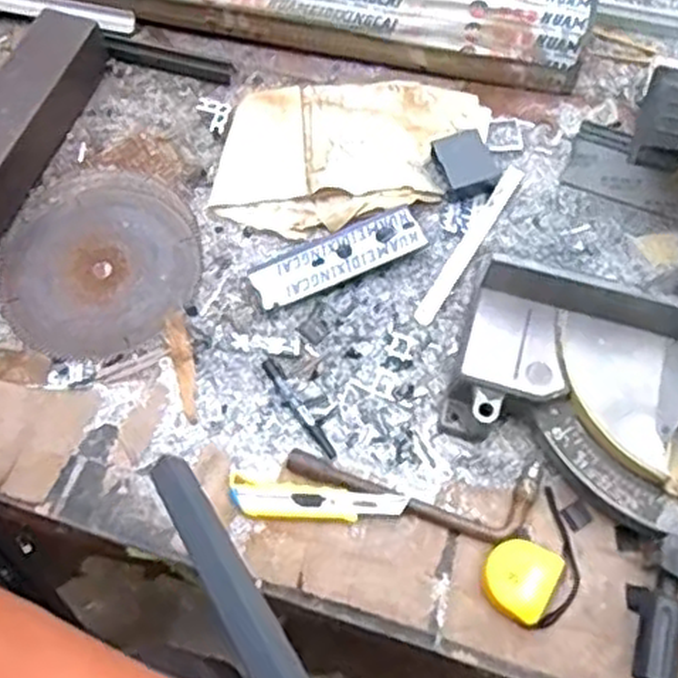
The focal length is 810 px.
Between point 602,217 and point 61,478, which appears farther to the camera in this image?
point 602,217

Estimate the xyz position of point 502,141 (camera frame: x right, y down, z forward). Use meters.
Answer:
(0.212, -0.257, 1.032)

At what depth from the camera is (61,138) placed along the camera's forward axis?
1.045 meters

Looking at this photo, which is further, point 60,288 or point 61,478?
point 60,288

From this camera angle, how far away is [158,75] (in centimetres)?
109.7

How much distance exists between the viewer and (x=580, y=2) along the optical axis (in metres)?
1.000

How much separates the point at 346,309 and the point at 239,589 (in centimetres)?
34.1

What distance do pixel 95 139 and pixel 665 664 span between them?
0.885 m

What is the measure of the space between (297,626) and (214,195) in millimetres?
790

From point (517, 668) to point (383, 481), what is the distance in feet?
0.701

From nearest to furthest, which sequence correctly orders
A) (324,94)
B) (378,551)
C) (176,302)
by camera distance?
(378,551)
(176,302)
(324,94)

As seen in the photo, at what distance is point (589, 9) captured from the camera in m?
1.000

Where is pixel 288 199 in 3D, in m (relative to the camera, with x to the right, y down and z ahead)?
(-0.064, -0.178, 1.013)

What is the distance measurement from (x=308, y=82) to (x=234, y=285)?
318 mm

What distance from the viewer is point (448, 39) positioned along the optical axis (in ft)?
3.365

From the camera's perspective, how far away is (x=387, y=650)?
141.2 cm

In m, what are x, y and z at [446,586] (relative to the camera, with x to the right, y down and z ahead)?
(0.105, 0.243, 0.821)

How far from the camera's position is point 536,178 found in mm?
1010

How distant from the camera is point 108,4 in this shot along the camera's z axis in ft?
3.541

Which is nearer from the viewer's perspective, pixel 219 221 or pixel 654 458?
pixel 654 458

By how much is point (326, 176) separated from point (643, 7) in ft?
1.746

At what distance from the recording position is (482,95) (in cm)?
105.9

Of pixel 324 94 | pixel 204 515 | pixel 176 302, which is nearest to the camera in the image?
pixel 204 515
